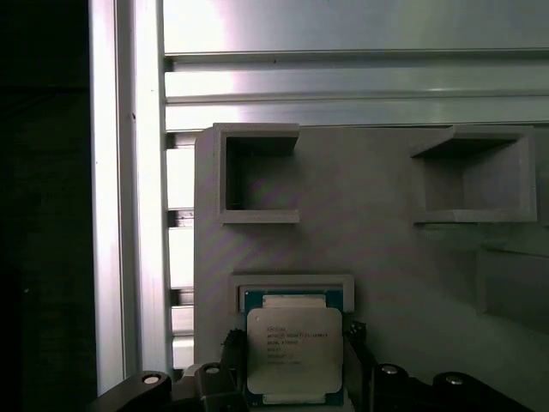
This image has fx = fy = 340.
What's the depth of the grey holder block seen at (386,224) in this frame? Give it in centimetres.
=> The grey holder block seen at (386,224) sits about 17.0 cm away.
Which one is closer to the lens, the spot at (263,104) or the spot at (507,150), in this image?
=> The spot at (507,150), by the look of it.
